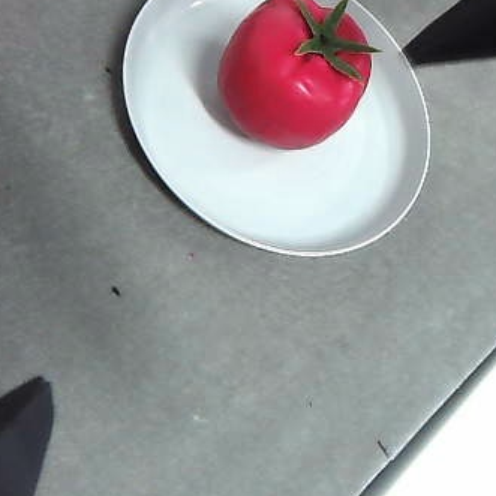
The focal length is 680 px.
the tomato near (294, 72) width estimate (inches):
2.9
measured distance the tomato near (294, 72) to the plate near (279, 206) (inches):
3.0
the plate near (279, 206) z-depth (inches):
14.9
